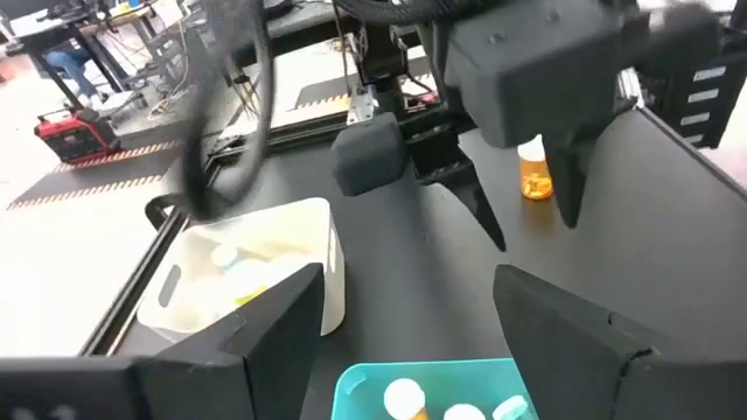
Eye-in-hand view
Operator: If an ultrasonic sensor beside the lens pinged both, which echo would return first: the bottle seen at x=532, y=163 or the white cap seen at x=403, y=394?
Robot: the white cap
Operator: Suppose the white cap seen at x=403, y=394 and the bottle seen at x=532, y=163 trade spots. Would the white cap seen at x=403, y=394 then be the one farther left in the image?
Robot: no
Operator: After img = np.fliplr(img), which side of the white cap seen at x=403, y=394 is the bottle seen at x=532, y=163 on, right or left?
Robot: left
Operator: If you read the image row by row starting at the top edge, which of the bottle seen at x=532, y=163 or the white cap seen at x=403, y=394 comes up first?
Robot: the bottle
